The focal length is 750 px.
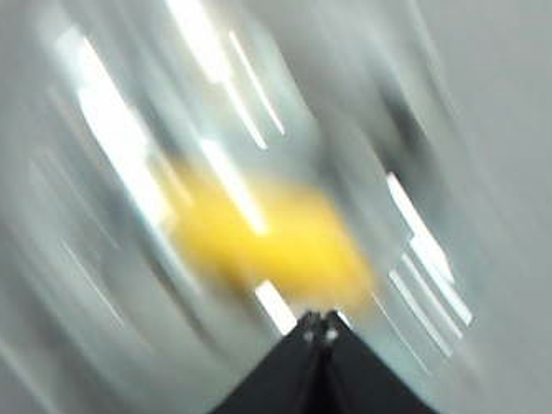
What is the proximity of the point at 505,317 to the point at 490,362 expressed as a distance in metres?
0.03

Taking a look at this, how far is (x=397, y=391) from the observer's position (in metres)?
0.10

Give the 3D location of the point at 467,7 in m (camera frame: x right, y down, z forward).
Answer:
(0.172, -0.180, 0.661)

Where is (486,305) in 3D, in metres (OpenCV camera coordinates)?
(0.141, 0.066, 0.495)

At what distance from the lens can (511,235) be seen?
0.52 metres

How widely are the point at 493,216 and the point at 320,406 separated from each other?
0.45 metres

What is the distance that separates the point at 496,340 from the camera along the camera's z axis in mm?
481

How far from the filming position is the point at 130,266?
1.517 feet

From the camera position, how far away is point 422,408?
9.6 centimetres

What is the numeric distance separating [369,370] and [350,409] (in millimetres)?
12

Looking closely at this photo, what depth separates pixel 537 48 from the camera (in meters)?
0.62

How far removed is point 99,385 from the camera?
49.3 centimetres

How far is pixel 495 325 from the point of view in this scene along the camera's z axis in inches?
19.18

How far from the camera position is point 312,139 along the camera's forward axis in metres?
0.51

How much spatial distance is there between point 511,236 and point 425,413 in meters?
0.45

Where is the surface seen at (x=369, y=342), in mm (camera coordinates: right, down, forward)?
(60, 86, 477)
